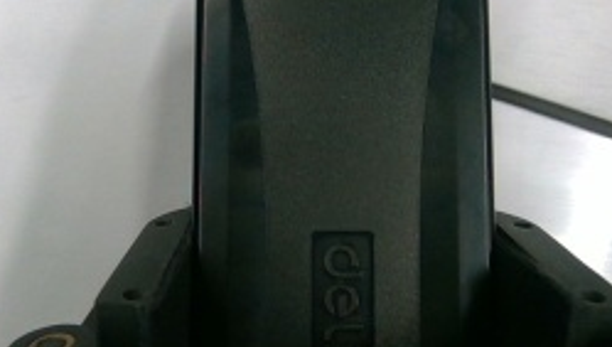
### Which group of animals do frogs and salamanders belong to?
Amphibians

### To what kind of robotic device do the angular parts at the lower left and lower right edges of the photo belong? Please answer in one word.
Gripper

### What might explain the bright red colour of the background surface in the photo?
The background surface is not bright red; it is white to pale grey.

### Estimate depth: the surface at column 291, row 13.
3.3 in

### What is the Euclidean distance between the black oblong box at pixel column 340, row 225 and the surface at column 291, row 13?
1.3 in

### Can you tell me which is farther away, the black oblong box at pixel column 340, row 225 or the surface at column 25, row 195?
the surface at column 25, row 195

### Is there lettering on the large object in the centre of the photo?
Yes, there is lettering within a rectangular outline near the bottom of the object.

